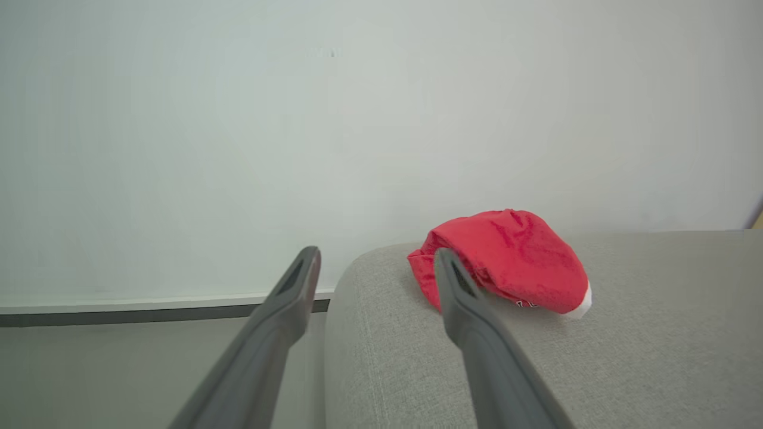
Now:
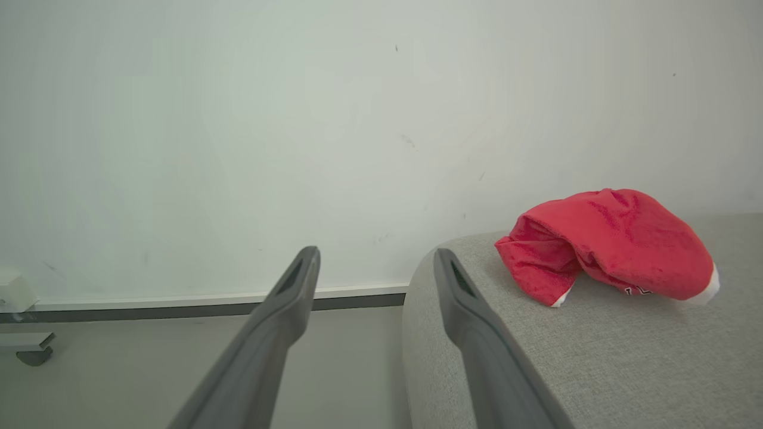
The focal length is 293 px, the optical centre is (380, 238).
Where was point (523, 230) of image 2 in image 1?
[431, 245]
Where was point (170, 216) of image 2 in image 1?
[69, 208]
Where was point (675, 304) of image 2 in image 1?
[558, 316]
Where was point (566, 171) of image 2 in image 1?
[489, 188]
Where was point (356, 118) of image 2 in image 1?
[288, 119]
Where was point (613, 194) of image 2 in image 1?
[512, 214]
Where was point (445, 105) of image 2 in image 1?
[379, 116]
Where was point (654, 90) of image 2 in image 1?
[565, 122]
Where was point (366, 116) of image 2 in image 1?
[298, 118]
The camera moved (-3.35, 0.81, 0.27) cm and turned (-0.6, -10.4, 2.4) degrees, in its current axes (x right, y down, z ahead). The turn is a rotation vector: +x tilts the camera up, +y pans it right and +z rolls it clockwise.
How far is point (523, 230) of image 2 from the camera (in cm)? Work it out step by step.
Match in image 1: (431, 245)
Lens distortion: small
Corrected for the turn = (431, 245) rotated by (0.6, 10.4, -2.4) degrees = (488, 239)
Parallax in x = 488 − 523 = -35 px
Pixels from centre = 488 − 380 = 108 px
Depth = (focal length × move right − pixels from centre × move ahead) ÷ parallax = (293 × (-3.35) − 108 × 0.27) ÷ (-35) = (-981.55 − 29.16) ÷ (-35) = -1010.71 ÷ (-35) = 28.9 cm
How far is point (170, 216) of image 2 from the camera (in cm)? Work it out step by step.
Match in image 1: (69, 208)
Lens distortion: too large to triangulate
Depth ≈ 63.8 cm
